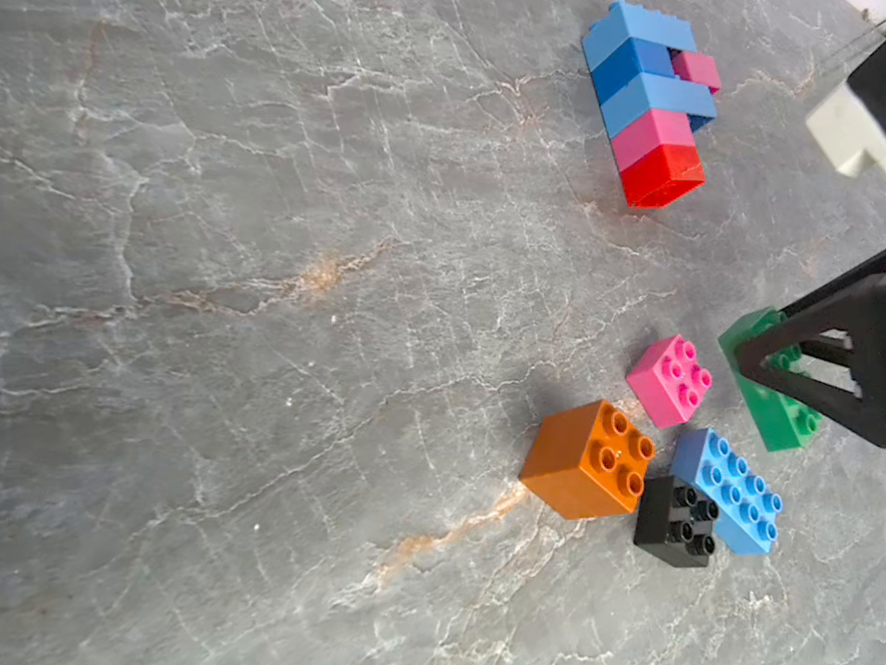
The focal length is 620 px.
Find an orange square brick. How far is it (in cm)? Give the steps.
Position in the image: (595, 451)
Endpoints: (568, 518), (613, 405)
Span in the image = sqrt((613 - 568)^2 + (518 - 405)^2) = 122 px
True span ≈ 5.1 cm
Distance from the camera = focal length * true span / span in the image = 620 * 5.1 / 122 = 25.9 cm
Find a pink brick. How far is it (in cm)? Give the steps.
Position in the image: (669, 378)
Endpoints: (650, 347), (691, 415)
Span in the image = sqrt((691 - 650)^2 + (415 - 347)^2) = 79 px
True span ≈ 3.8 cm
Distance from the camera = focal length * true span / span in the image = 620 * 3.8 / 79 = 29.8 cm
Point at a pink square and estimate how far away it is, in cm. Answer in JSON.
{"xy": [693, 67], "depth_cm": 36.5}
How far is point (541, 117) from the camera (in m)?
0.326
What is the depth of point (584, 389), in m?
0.300
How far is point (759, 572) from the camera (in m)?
0.349
